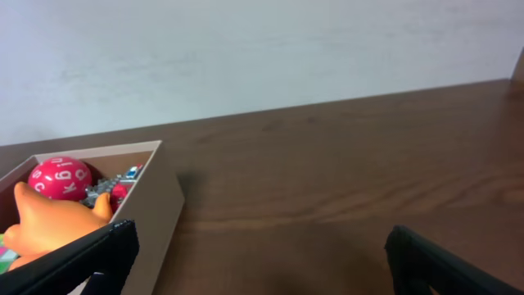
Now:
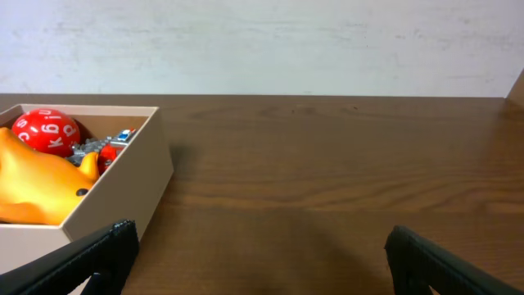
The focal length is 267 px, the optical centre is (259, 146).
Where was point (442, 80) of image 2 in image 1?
[441, 70]
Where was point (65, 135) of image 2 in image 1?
[77, 180]
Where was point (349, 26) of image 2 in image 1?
[338, 32]
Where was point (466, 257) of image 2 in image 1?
[488, 252]
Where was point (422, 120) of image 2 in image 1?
[425, 114]
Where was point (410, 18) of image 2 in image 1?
[397, 15]
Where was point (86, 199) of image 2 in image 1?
hidden
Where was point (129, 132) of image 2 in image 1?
[137, 168]
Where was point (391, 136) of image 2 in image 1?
[396, 135]
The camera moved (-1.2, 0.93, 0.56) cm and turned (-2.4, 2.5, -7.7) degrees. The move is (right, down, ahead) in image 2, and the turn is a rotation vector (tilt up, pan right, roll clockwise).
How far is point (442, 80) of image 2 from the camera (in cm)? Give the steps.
Same point in image 1: (441, 70)
Lens distortion: small
Without the rotation = (441, 70) rotated by (2.4, -2.5, 7.7) degrees = (435, 84)
Parallax in x = 435 - 442 = -7 px, too small to triangulate
Estimated depth ≈ 58.3 cm
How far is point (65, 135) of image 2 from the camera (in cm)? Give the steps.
Same point in image 1: (77, 180)
Lens distortion: small
Without the rotation = (77, 180) rotated by (2.4, -2.5, 7.7) degrees = (58, 143)
Parallax in y = 143 - 135 = 8 px, too small to triangulate
Estimated depth ≈ 31.7 cm
